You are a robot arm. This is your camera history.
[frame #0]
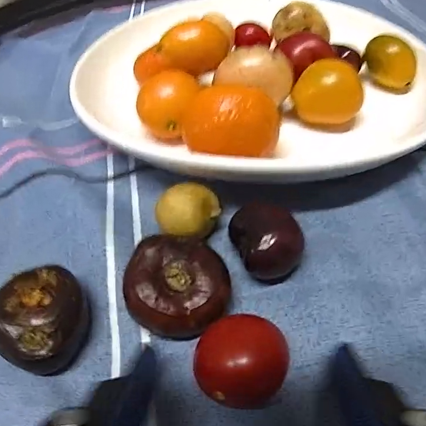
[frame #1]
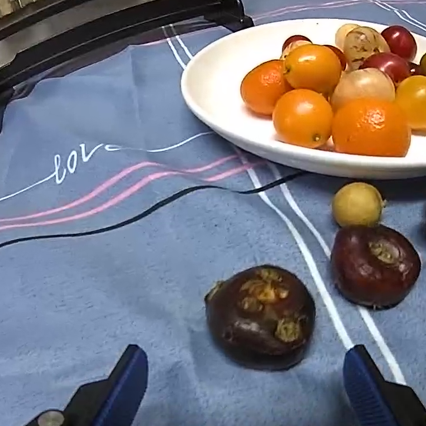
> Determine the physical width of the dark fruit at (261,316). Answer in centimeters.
4.3
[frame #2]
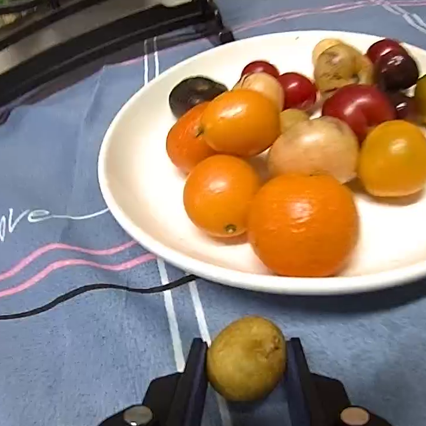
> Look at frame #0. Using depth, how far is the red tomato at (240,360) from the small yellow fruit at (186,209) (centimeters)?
7.0
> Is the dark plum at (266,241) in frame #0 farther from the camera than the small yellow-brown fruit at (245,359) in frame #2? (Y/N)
Y
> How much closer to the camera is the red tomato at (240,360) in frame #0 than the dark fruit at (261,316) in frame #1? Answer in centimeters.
2.8
